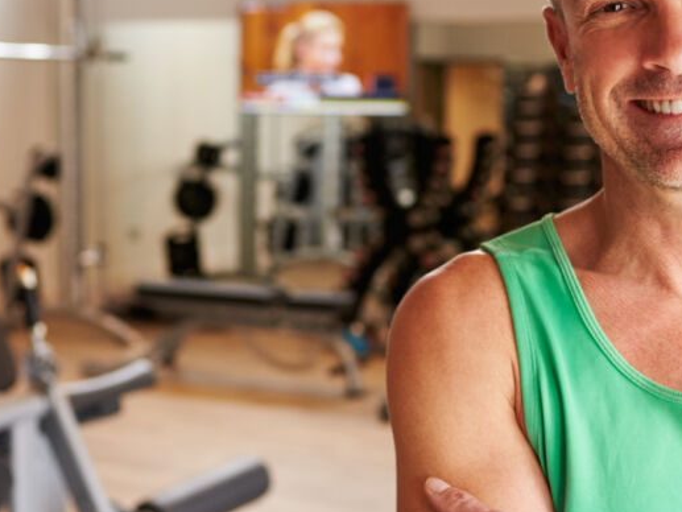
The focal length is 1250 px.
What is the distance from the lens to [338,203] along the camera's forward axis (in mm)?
7881

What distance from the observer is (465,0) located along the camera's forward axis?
6849 millimetres

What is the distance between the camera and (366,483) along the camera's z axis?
4.55 metres

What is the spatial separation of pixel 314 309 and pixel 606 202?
16.4ft

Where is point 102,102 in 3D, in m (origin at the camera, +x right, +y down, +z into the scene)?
(-1.55, -1.00, 8.19)

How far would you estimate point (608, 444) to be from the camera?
39.8 inches

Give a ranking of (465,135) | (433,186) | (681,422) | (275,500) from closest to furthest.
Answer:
(681,422)
(275,500)
(433,186)
(465,135)

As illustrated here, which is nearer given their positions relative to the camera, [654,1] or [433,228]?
[654,1]

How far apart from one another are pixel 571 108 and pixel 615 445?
18.5ft

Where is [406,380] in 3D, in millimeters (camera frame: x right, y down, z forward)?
(57, 107, 1075)

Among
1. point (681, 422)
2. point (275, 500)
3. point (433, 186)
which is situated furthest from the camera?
point (433, 186)

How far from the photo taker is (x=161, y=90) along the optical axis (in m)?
8.17

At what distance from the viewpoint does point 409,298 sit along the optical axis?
1.12m

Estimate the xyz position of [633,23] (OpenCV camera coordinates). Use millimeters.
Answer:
(239, -190, 1020)

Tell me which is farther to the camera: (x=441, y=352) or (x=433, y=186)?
(x=433, y=186)

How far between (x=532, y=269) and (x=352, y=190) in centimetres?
675

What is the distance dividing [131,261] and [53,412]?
5224 millimetres

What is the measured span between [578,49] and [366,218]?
6.55 m

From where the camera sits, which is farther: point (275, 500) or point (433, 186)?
point (433, 186)

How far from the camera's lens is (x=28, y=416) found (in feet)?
10.1

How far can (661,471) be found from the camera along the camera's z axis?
100cm

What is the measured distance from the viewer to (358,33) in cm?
714

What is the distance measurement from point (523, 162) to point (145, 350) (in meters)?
2.43
